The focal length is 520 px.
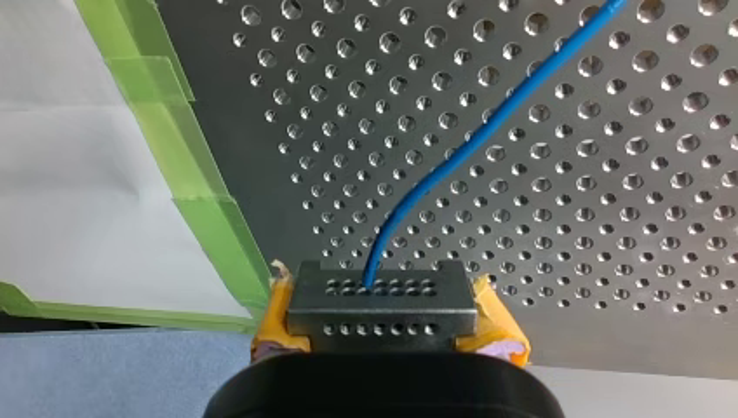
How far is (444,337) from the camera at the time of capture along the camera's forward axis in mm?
111

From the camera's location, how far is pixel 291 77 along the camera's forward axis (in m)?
0.255

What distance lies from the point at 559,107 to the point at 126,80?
0.725 ft

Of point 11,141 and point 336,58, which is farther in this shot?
point 11,141

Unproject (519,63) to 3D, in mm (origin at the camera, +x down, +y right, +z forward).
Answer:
(-68, 63, 224)

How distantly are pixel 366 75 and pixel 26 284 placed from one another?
1.358 feet

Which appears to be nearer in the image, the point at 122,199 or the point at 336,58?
the point at 336,58

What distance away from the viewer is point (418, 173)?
0.907ft

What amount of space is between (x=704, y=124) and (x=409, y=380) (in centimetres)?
20.4

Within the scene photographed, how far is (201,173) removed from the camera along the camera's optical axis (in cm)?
31.7

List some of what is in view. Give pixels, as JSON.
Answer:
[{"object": "cable", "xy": [488, 131]}]

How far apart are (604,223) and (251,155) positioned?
19.4 cm

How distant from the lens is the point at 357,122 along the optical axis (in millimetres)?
264

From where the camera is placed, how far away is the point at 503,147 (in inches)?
9.99

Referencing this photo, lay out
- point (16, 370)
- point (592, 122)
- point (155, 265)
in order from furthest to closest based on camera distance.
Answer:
point (16, 370), point (155, 265), point (592, 122)

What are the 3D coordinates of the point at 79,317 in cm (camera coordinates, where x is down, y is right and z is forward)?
(8.9, -27.8, 50.1)

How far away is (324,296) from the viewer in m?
0.114

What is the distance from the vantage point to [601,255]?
0.290m
